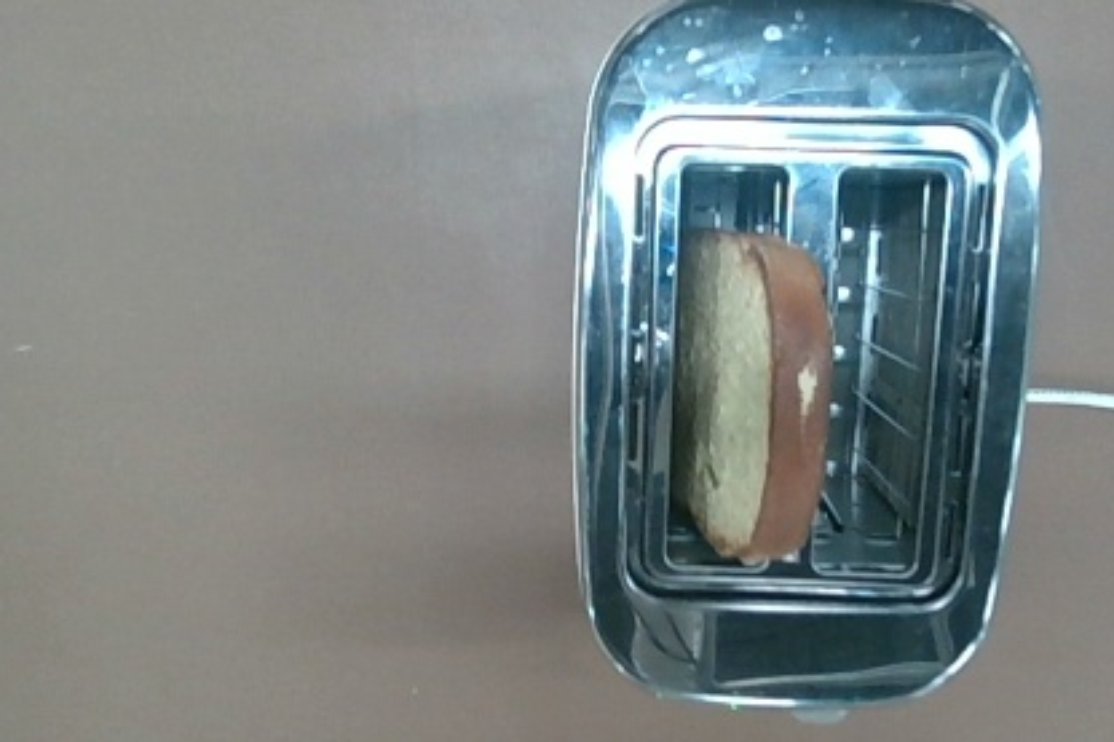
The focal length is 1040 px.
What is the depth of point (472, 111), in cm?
51.6
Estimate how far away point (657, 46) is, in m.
0.335
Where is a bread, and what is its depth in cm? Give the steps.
Location: (753, 333)
Edges: (747, 561), (756, 234)
Size in the image = √((756 − 747)² + (561 − 234)²) = 327 px
Actual size ≈ 10.2 cm
Depth = focal length × actual size / size in the image = 1040 × 10.2 / 327 = 32.4 cm
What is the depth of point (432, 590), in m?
0.565
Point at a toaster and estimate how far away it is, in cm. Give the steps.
Location: (855, 124)
Edges: (576, 329), (1025, 363)
Size in the image = √((1025 − 576)² + (363 − 329)²) = 450 px
Actual size ≈ 15.3 cm
Depth = focal length × actual size / size in the image = 1040 × 15.3 / 450 = 35.4 cm
